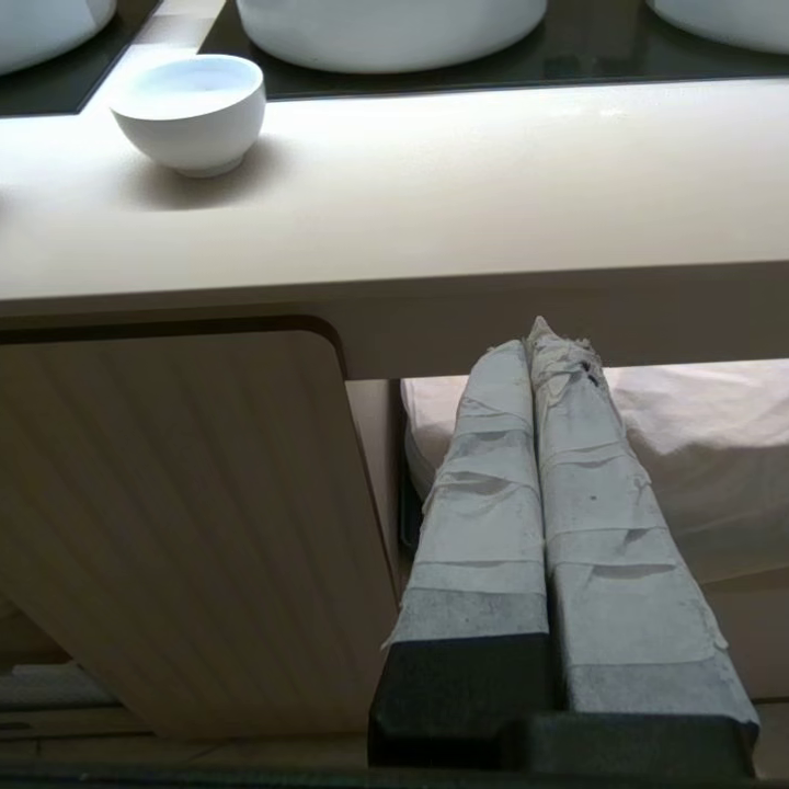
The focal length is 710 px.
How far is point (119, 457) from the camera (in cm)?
56.6
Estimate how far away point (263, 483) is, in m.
0.599
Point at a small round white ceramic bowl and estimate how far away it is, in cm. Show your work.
Position in the image: (179, 124)
Edge pixels: (115, 116), (263, 116)
Size in pixels = 263 - 115 = 148 px
True size ≈ 10.0 cm
Depth = focal length × true size / size in pixels = 710 × 10.0 / 148 = 48.0 cm
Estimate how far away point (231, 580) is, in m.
0.715
